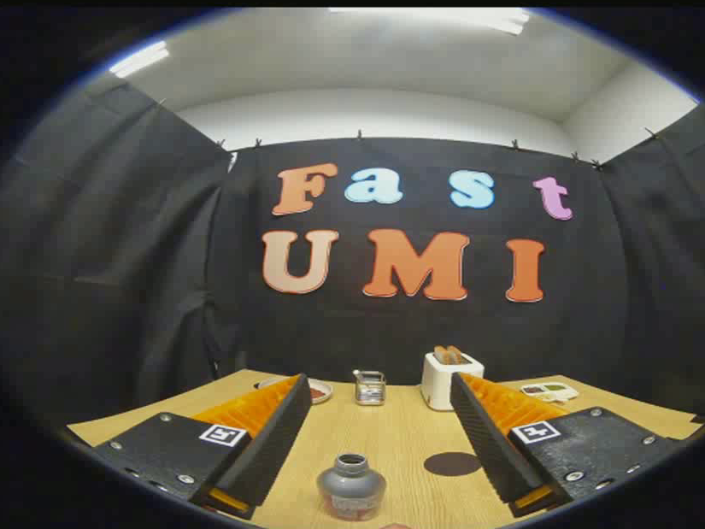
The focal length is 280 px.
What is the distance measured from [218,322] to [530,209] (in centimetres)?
149.2

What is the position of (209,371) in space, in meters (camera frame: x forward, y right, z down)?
(1.066, -0.658, 0.539)

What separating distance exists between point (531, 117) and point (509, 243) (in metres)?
1.480

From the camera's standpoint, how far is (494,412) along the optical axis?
86mm

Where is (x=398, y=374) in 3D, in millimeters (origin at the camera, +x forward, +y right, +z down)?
(973, 171, 477)

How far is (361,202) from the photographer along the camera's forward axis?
1.144 meters

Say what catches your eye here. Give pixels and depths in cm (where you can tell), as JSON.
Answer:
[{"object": "pale wooden table", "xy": [407, 439], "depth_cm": 50.8}, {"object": "squat grey bottle", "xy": [350, 486]}, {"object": "glass cup", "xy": [371, 386]}, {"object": "flat dark round coaster", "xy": [452, 464], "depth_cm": 36.8}, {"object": "white toaster", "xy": [443, 379], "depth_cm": 64.5}]

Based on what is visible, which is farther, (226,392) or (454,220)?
(454,220)

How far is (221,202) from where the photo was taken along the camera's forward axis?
4.088 feet

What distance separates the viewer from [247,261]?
1.159 m

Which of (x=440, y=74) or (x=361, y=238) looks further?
(x=440, y=74)

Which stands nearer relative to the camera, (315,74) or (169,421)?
(169,421)

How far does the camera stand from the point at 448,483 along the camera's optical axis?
303 mm

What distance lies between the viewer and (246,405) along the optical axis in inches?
3.97

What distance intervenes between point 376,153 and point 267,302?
0.897 m

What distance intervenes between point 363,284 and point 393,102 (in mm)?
1499

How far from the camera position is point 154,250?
937mm

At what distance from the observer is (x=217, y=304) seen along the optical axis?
1.133 metres
